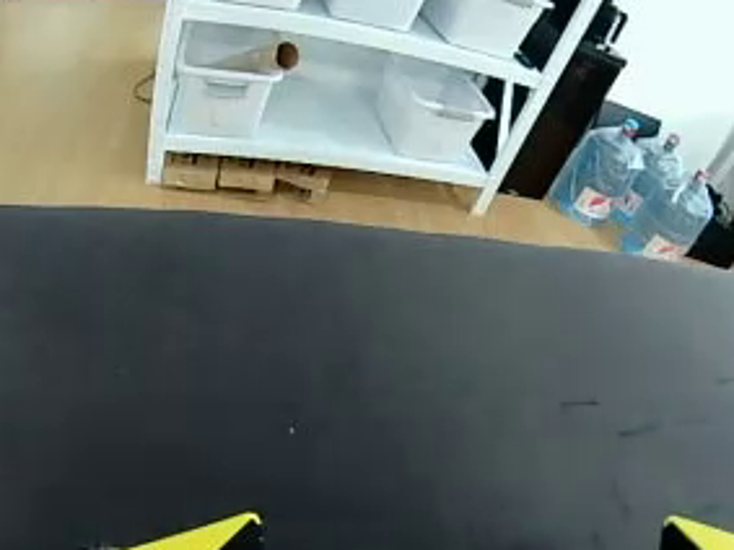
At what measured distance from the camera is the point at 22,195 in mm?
1329

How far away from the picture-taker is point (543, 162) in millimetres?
1963

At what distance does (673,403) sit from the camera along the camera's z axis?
0.413 m

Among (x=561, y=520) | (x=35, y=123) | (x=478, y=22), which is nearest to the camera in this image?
(x=561, y=520)

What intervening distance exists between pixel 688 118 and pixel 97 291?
9.028 ft

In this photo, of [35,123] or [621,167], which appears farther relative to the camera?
[621,167]

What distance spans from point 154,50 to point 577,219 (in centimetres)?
194.8

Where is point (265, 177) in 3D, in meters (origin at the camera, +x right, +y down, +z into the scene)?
(-0.310, -0.294, 1.619)

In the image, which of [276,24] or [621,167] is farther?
[621,167]

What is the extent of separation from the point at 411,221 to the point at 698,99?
1.683m

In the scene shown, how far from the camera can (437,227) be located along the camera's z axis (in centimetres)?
177.6

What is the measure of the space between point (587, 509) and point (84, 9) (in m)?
2.974

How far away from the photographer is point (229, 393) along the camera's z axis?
30.7 cm

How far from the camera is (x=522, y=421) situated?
355 mm

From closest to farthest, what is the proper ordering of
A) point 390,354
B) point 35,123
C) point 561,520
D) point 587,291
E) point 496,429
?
point 561,520
point 496,429
point 390,354
point 587,291
point 35,123

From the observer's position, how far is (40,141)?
1.509 m

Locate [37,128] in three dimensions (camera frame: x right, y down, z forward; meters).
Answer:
(-1.120, -0.504, 1.549)

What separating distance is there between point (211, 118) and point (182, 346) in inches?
50.67

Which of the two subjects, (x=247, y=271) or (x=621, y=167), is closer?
(x=247, y=271)

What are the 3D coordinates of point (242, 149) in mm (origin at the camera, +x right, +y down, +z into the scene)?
(-365, -363, 1524)

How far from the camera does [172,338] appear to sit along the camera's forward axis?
32.2 centimetres

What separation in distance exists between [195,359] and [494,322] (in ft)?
0.750

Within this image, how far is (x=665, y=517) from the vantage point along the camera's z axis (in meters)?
0.321
